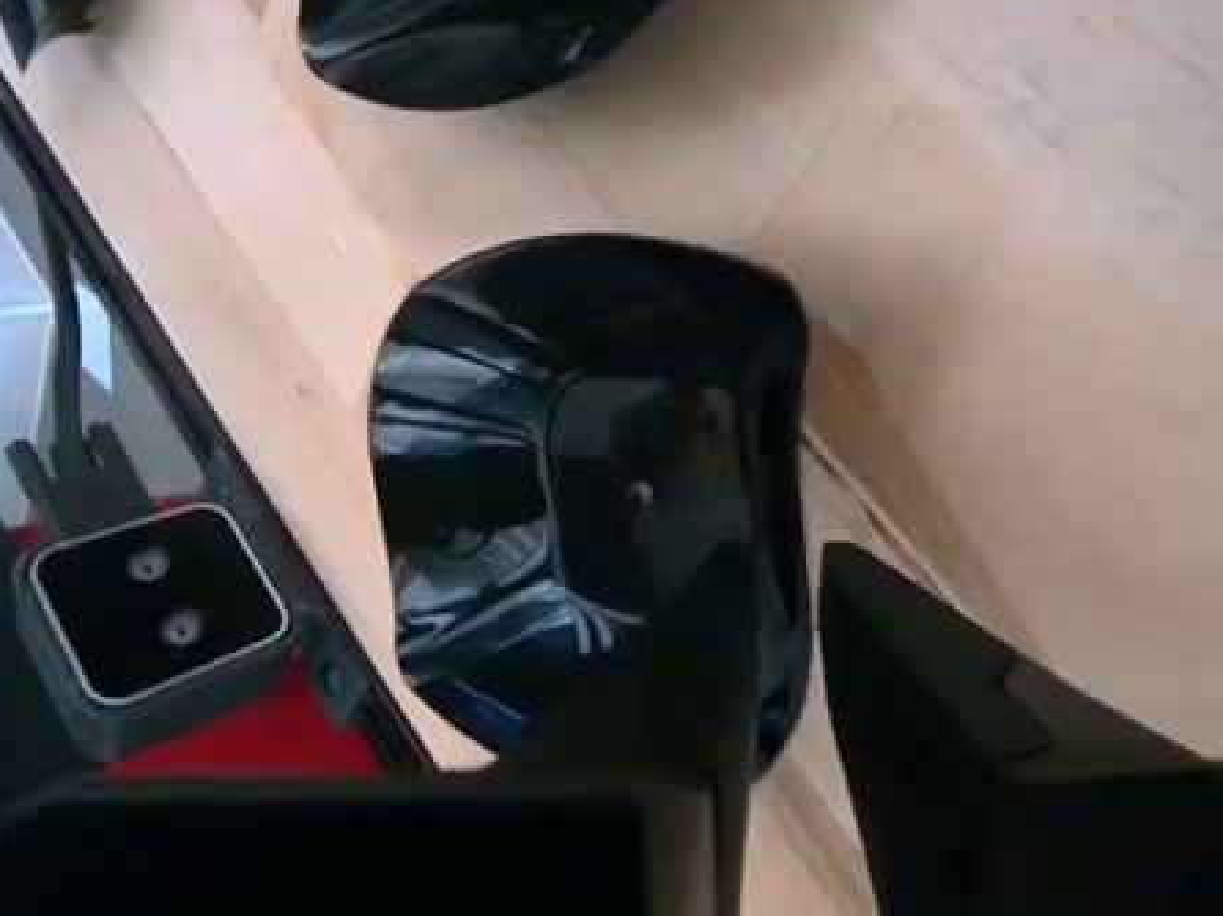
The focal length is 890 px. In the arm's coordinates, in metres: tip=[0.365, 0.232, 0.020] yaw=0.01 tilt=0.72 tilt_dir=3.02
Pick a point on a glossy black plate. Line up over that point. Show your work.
Glossy black plate: pixel (560, 478)
Spot straight below the gripper: (891, 523)
Gap right in the picture ≈ -0.035 m
Gap up in the picture ≈ 0.007 m
Picture right, in the arm's axes = (cos(yaw), sin(yaw)) = (cos(0.01), sin(0.01)) = (1.000, 0.010)
Picture up, in the arm's axes = (-sin(yaw), cos(yaw)) = (-0.010, 1.000)
Move = gap right × picture right + gap up × picture up = -0.035 × (1.000, 0.010) + 0.007 × (-0.010, 1.000) = (-0.035, 0.007) m
Goal = tip + move = (0.365, 0.232) + (-0.035, 0.007) = (0.330, 0.239) m
Length of the move = √((-0.035)² + 0.007²) = 0.036 m
Already lined up (within 0.02 m)? 0.036 ≥ 0.02, so no
